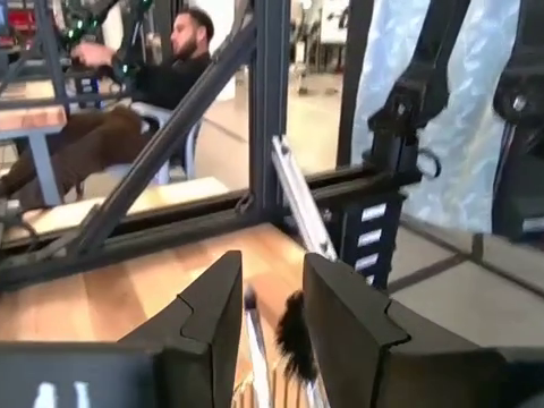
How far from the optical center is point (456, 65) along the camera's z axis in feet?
6.076

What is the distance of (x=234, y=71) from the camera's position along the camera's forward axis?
373 millimetres

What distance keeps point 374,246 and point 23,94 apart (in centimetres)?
138.9

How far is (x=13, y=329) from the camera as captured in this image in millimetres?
289

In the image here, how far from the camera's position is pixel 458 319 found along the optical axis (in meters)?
1.477

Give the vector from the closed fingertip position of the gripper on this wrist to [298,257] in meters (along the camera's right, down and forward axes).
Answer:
(0.025, 0.038, 0.287)

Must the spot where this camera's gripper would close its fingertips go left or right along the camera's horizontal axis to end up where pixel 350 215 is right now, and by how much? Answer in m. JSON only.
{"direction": "right", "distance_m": 0.107}

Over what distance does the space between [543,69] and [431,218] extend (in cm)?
193.1

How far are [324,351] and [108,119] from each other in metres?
1.675

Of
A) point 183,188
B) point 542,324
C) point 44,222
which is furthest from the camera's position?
point 542,324

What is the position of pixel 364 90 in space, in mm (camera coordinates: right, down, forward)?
(542, -675, 2223)

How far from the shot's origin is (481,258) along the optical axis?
187.2cm

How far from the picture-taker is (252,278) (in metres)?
0.363

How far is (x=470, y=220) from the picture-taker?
1.998 metres

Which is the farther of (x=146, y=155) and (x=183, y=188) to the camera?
(x=183, y=188)

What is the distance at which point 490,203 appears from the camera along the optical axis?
6.278 ft

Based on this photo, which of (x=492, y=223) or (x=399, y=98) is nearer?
(x=399, y=98)

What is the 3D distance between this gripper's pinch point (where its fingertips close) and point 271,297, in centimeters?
23.7

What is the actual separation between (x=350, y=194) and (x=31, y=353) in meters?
0.507

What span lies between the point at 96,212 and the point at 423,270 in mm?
1700

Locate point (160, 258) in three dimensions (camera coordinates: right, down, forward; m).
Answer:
(-0.122, 0.060, 0.391)

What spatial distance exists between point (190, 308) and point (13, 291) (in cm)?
35.8

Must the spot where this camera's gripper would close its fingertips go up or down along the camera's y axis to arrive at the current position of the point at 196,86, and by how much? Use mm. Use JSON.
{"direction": "up", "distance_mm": 140}

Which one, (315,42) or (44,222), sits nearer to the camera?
(44,222)

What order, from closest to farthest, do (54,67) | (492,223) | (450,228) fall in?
1. (54,67)
2. (492,223)
3. (450,228)

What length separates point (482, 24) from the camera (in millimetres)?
1693

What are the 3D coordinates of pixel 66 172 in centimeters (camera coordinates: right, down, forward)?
(-86.1, -13.1, 147.4)
